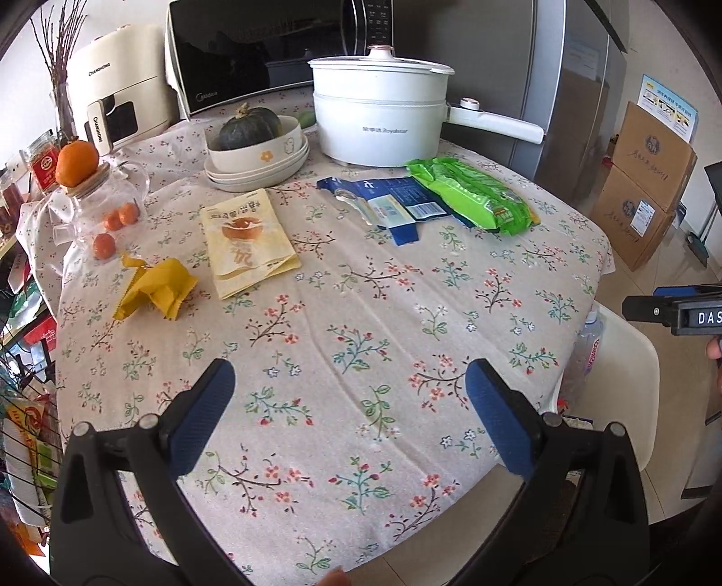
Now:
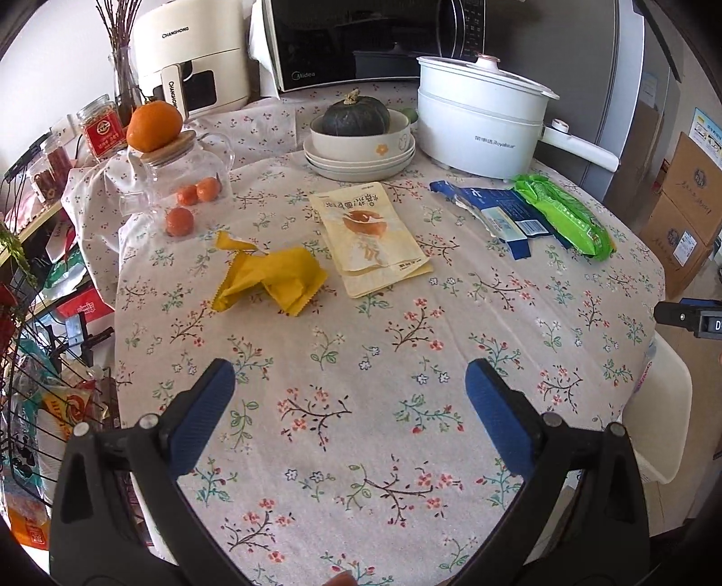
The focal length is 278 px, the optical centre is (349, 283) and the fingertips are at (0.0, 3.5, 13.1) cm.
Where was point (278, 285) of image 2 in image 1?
[156, 293]
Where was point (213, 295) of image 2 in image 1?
[117, 307]
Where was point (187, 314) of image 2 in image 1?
[103, 326]
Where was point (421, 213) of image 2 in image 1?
[303, 212]
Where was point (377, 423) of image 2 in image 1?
[229, 413]
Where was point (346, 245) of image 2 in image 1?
[221, 252]
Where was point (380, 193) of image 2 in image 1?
[262, 198]
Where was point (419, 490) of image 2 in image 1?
[267, 481]
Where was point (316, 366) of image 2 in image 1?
[185, 362]
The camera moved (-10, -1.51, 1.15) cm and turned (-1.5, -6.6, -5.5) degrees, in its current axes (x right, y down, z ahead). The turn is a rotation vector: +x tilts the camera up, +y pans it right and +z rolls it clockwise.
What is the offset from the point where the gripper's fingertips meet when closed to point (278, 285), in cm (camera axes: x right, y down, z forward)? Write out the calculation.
Same point in image 1: (156, 293)
Lens distortion: too large to triangulate
Depth by eye ≈ 23.1 cm
Right of the camera = (x - centre x) × depth / focal length = (278 - 349) × 23.1 / 278 = -5.9 cm
Down from the camera = (y - centre y) × depth / focal length = (285 - 283) × 23.1 / 278 = 0.2 cm
From the fingertips = (right, down, depth) - fingertips = (-5.9, 0.2, 23.1) - (0.0, 3.5, 13.1) = (-5.9, -3.3, 10.0) cm
Between the fingers? no
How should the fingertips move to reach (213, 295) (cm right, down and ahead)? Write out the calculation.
Same point in image 1: (117, 307)
Lens distortion: too large to triangulate
Depth by eye ≈ 26.7 cm
Right of the camera ≈ -14.2 cm
Down from the camera ≈ 1.2 cm
From the fingertips = (right, down, depth) - fingertips = (-14.2, 1.2, 26.7) - (0.0, 3.5, 13.1) = (-14.2, -2.3, 13.6) cm
Between the fingers? no
